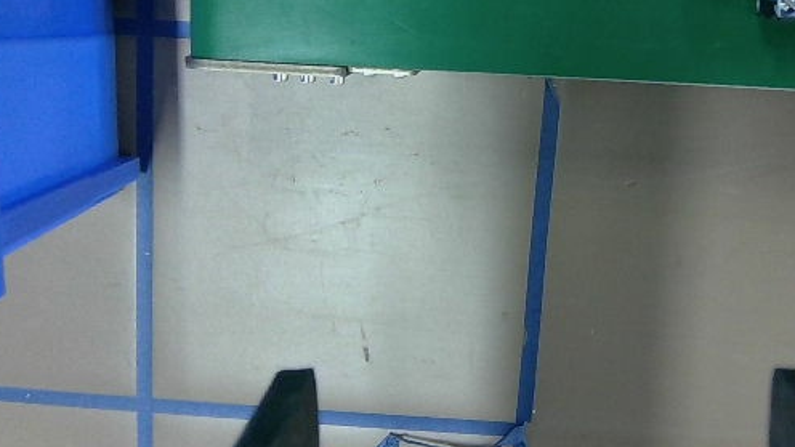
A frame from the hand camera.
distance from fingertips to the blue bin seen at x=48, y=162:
12 inches.
